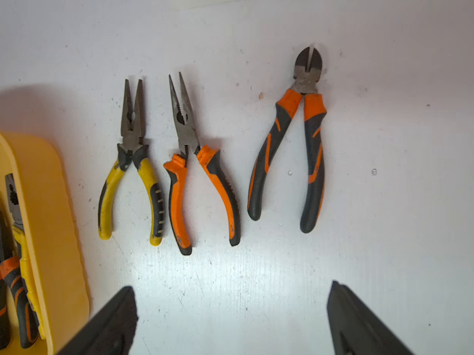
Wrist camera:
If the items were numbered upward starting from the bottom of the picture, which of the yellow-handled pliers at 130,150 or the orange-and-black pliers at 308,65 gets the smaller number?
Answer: the yellow-handled pliers
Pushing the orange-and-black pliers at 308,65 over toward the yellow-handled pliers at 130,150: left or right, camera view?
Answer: left
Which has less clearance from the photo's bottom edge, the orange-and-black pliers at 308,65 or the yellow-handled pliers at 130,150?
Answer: the yellow-handled pliers
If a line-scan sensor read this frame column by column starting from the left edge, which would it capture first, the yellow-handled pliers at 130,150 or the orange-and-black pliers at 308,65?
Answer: the yellow-handled pliers
